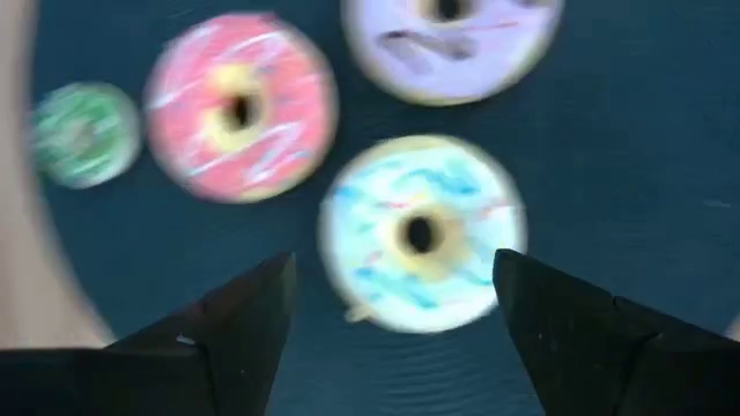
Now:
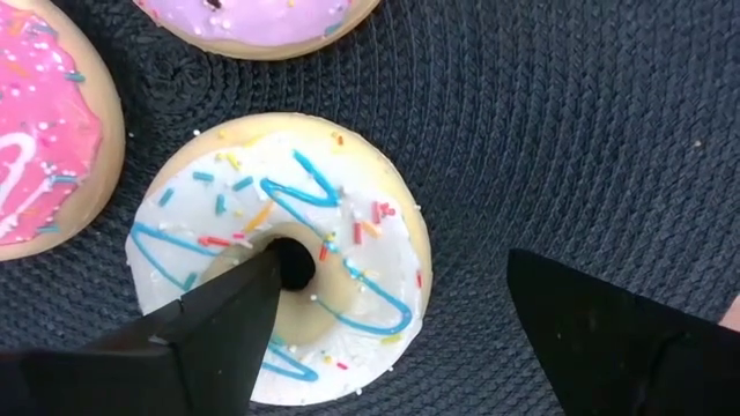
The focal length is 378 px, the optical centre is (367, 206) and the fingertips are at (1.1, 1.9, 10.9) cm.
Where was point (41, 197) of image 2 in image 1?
[290, 161]
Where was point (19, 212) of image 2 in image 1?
[277, 167]
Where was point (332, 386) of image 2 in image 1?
[446, 315]
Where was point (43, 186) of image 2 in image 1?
[293, 155]
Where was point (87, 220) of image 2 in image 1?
[300, 182]
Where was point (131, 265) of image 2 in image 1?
[325, 212]
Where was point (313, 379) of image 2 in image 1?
[434, 308]
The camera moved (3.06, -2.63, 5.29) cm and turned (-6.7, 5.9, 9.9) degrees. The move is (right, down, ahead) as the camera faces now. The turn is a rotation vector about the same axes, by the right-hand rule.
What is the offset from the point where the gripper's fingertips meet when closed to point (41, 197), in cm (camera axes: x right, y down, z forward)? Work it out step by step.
Same point in image 1: (290, 161)
Lens distortion: small
Corrected for the turn = (290, 161) rotated by (6.7, -5.9, -9.9) degrees = (236, 132)
Parallax in x = 236 - 41 = 195 px
Pixels from centre = 236 - 367 = -131 px
Depth = (focal length · move right - pixels from centre · move ahead) / parallax = (378 · 3.06 - (-131) · 5.29) / 195 = (1156.68 - (-692.99)) / 195 = 1849.67 / 195 = 9.5 cm
Right of the camera = (x - centre x) · depth / focal length = (41 - 367) · 9.5 / 378 = -8.2 cm
Down from the camera = (y - centre y) · depth / focal length = (197 - 206) · 9.5 / 378 = -0.2 cm
From the fingertips = (right, down, depth) - fingertips = (-8.2, -0.2, 9.5) - (1.1, 1.9, 10.9) = (-9.3, -2.1, -1.4) cm
Would closing now pinch that exact spot? no
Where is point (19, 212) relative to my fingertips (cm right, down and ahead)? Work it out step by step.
Same point in image 1: (277, 167)
Lens distortion: small
Corrected for the turn = (277, 167) rotated by (6.7, -5.9, -9.9) degrees = (223, 140)
Parallax in x = 223 - 19 = 204 px
Pixels from centre = 223 - 367 = -144 px
Depth = (focal length · move right - pixels from centre · move ahead) / parallax = (378 · 3.06 - (-144) · 5.29) / 204 = (1156.68 - (-761.76)) / 204 = 1918.44 / 204 = 9.4 cm
Right of the camera = (x - centre x) · depth / focal length = (19 - 367) · 9.4 / 378 = -8.7 cm
Down from the camera = (y - centre y) · depth / focal length = (212 - 206) · 9.4 / 378 = 0.1 cm
From the fingertips = (right, down, depth) - fingertips = (-8.7, 0.1, 9.4) - (1.1, 1.9, 10.9) = (-9.8, -1.8, -1.5) cm
Would closing now pinch that exact spot? no
